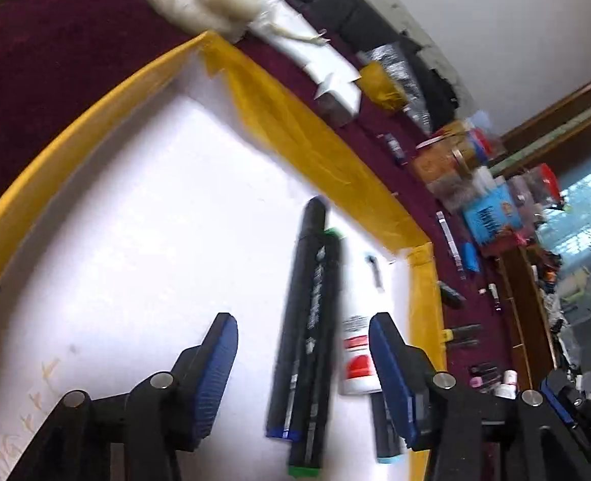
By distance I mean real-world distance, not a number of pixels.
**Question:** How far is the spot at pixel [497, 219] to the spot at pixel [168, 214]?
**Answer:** Roughly 56.7 centimeters in a straight line.

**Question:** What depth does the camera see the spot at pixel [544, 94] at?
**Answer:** I'd say 126.9 centimeters.

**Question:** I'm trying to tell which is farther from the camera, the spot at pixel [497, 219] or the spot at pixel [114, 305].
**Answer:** The spot at pixel [497, 219].

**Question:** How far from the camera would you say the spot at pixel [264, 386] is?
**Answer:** The camera is 12.8 centimeters from the spot at pixel [264, 386].

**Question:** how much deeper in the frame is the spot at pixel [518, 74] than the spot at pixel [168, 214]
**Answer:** Estimated 113.5 centimeters.

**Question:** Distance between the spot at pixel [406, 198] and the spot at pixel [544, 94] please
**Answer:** About 179.9 centimeters.

